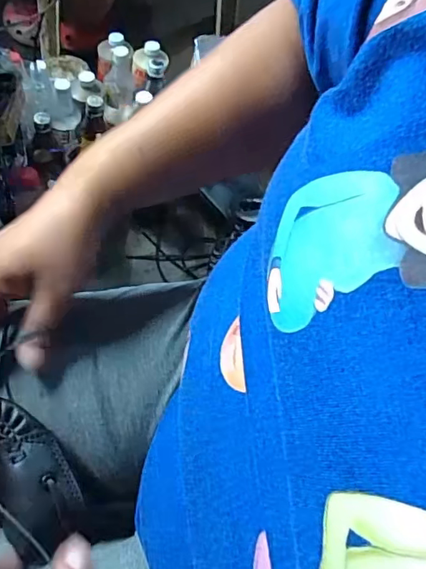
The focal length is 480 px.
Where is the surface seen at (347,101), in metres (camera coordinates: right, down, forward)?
(0.046, -0.066, 0.182)

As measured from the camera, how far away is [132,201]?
0.319m

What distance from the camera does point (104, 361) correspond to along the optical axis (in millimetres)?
324

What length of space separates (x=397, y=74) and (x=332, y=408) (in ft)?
0.368

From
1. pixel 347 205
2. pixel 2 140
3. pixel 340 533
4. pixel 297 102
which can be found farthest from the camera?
pixel 2 140

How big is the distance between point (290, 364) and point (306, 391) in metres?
0.011

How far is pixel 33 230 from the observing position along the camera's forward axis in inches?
11.32

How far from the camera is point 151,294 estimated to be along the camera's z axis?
1.227 ft

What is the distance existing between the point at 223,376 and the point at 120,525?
0.164 meters

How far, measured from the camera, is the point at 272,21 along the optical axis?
1.015 feet

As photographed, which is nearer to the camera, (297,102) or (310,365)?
(310,365)

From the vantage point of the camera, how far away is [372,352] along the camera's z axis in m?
0.145

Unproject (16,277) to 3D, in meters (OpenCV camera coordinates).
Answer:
(-0.123, -0.005, 0.282)

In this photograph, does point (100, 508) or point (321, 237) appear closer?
point (321, 237)

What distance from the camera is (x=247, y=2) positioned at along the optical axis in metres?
1.413

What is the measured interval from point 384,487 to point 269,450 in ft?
0.172

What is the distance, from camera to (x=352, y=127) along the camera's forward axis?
178 mm

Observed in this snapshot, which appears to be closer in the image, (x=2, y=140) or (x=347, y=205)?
(x=347, y=205)

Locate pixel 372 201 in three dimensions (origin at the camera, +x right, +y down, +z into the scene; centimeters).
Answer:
(4.7, -2.6, 15.9)

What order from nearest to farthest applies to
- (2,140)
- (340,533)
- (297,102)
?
(340,533), (297,102), (2,140)

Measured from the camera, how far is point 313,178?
17.7cm

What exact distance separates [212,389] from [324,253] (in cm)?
8.7

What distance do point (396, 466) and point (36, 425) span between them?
23.1 cm
